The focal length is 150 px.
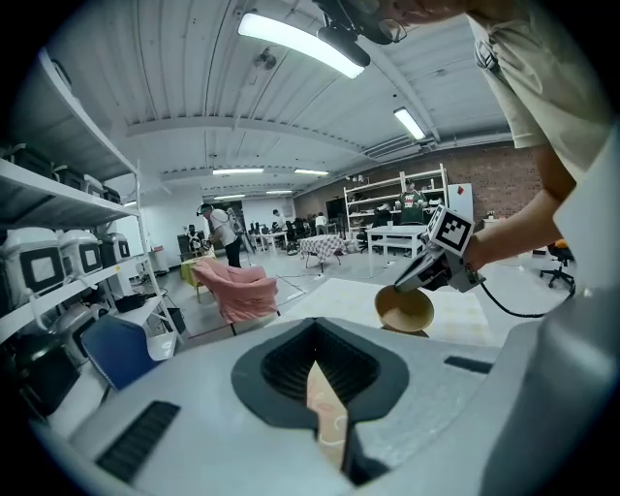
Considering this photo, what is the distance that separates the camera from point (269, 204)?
570.7 cm

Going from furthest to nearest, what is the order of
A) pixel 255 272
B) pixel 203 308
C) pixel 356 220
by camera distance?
pixel 356 220 > pixel 203 308 > pixel 255 272

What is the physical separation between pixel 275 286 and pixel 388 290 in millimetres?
1184

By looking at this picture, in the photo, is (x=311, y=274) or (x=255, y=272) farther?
(x=311, y=274)

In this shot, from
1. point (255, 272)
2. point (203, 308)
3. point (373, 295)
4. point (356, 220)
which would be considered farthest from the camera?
point (356, 220)

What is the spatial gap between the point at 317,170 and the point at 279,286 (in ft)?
12.133

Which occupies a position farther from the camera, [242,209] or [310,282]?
[242,209]

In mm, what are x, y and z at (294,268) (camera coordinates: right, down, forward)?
(-360, 524, 3350)

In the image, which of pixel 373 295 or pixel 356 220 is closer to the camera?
pixel 373 295

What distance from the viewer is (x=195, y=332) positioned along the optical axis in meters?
1.376

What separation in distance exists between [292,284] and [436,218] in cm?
249.9

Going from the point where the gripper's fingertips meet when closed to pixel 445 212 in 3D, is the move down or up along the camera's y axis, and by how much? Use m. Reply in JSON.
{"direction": "up", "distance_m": 0.111}

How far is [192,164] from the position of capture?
8.877 ft

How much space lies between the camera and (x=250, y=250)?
2.407 meters

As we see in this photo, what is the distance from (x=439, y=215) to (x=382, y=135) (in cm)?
393.5

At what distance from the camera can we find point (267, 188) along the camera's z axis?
528.7cm

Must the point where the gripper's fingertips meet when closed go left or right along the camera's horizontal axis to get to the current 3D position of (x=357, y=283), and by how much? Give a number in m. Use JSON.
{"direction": "right", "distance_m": 0.200}

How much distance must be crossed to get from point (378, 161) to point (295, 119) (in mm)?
2884

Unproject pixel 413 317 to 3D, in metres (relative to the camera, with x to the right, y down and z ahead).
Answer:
(0.207, 0.143, 0.243)

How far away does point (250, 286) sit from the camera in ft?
3.809

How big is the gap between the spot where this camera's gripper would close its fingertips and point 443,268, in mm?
266

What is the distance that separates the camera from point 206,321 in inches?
63.84

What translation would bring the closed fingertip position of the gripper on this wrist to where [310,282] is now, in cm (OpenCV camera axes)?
(-0.9, 58.0, 240.4)

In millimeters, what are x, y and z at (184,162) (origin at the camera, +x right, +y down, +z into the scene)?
(-2919, -1952, 2488)

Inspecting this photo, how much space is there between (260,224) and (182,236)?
9.274 feet

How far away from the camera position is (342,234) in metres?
5.419

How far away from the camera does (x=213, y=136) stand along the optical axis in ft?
6.613
